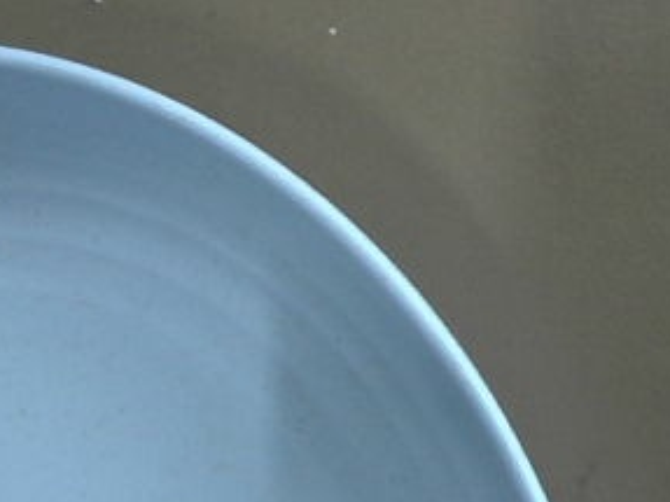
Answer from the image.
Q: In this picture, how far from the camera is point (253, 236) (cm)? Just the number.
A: 17.9
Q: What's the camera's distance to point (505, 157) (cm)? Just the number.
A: 17.6
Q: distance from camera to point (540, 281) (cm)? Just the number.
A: 17.5
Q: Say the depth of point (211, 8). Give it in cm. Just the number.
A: 19.3
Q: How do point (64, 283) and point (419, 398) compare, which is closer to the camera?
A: point (419, 398)
